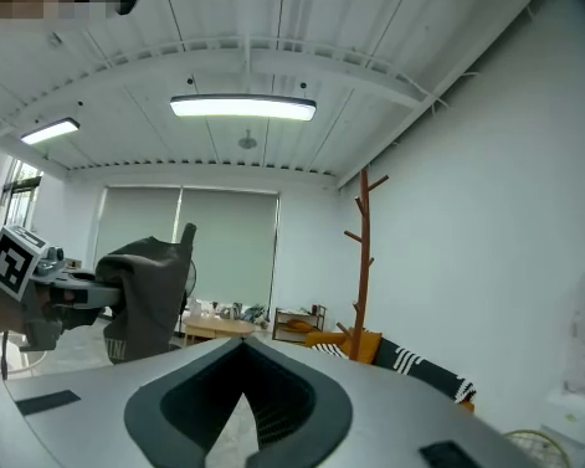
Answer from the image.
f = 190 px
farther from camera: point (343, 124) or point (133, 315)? point (343, 124)
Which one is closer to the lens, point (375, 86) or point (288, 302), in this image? point (375, 86)
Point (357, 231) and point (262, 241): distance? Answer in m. 1.43 m
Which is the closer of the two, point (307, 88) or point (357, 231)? point (307, 88)
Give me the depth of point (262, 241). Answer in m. 2.97 m
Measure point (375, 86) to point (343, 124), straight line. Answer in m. 0.74 m
